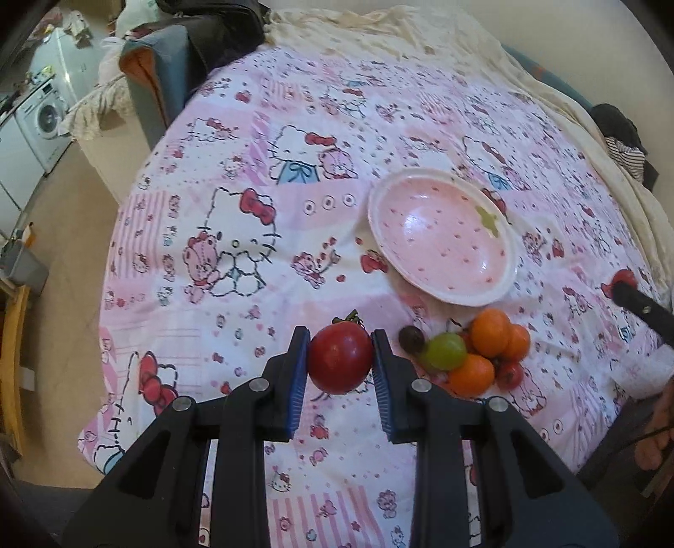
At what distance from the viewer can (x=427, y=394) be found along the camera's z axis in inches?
2.82

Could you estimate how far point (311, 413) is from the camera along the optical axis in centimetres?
18.3

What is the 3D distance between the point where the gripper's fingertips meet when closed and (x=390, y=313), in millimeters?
113

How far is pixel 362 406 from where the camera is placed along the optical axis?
19.1cm

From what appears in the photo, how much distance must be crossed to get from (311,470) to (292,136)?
39.6cm

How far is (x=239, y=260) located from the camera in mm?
244

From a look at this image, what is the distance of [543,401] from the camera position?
18.3 centimetres

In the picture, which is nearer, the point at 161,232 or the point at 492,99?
the point at 161,232

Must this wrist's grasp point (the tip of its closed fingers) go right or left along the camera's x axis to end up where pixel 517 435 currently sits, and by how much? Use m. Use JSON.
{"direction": "right", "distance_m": 0.051}

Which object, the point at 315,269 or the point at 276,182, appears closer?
the point at 315,269

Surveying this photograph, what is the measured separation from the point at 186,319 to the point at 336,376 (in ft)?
0.51

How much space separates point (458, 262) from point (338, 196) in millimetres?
160

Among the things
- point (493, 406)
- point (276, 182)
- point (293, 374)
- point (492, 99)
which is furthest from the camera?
point (492, 99)

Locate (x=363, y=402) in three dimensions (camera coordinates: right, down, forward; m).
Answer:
(0.021, 0.108, 0.193)

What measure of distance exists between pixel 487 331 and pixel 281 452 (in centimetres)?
19.9

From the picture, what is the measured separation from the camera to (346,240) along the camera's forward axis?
0.27 metres

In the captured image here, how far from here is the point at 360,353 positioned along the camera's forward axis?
103 millimetres

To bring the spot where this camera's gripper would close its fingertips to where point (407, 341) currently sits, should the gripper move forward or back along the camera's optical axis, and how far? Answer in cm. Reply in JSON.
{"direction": "forward", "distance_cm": 9.0}

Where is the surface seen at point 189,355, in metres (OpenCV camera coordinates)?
(-0.118, 0.067, 0.173)

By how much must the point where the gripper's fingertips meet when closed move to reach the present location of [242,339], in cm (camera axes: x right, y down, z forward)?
(-7.8, 2.1, 6.5)

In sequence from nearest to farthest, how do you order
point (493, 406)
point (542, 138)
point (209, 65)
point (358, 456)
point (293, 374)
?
point (493, 406)
point (293, 374)
point (358, 456)
point (209, 65)
point (542, 138)

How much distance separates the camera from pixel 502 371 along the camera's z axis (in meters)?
0.20

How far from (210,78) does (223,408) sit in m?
0.52

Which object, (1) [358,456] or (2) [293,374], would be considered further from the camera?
(1) [358,456]

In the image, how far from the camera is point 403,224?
0.30 metres

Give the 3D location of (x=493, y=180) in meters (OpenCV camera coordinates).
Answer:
(0.254, -0.147, 0.353)

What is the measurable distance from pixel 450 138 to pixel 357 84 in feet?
0.80
